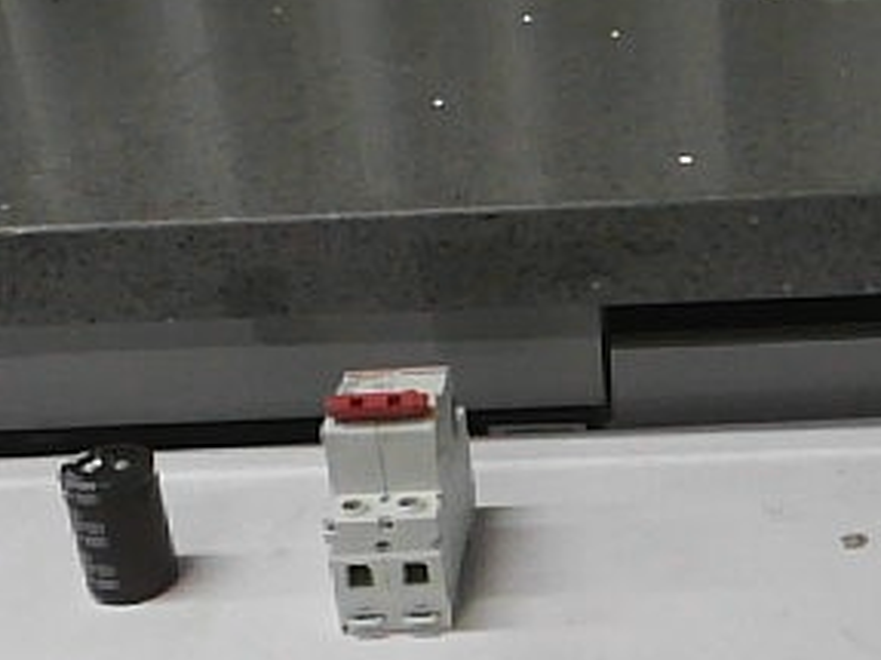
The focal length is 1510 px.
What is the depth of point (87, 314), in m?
0.556
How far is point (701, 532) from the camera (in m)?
0.517
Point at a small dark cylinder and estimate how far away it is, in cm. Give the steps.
Location: (112, 492)
Opposite edges: (101, 450), (138, 599)
Size in pixels = √((138 - 101)² + (599 - 450)²) = 154 px
Real size ≈ 5.1 cm
Depth = focal length × real size / size in pixels = 1510 × 5.1 / 154 = 50.0 cm
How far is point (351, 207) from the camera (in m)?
0.546
